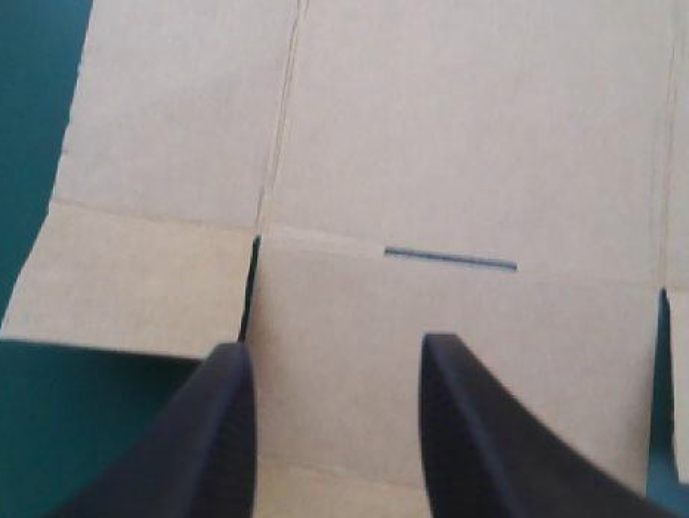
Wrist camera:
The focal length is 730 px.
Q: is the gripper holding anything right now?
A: doesn't look like it, the jaws are open
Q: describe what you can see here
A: a flattened piece of tan cardboard with creases and flaps lies on a dark green surface. there's a narrow dark slot in the cardboard near the middle. two dark, blurry gripper fingers reach in from the bottom.
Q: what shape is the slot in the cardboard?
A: a long, thin rectangle
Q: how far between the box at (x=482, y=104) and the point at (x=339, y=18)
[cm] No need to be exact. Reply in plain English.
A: Measured point to point, the box at (x=482, y=104) and the point at (x=339, y=18) are 8cm apart.
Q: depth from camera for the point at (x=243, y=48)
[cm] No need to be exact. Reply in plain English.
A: The camera is separated from the point at (x=243, y=48) by 36cm.
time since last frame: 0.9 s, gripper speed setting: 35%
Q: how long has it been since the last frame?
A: 0.9 s
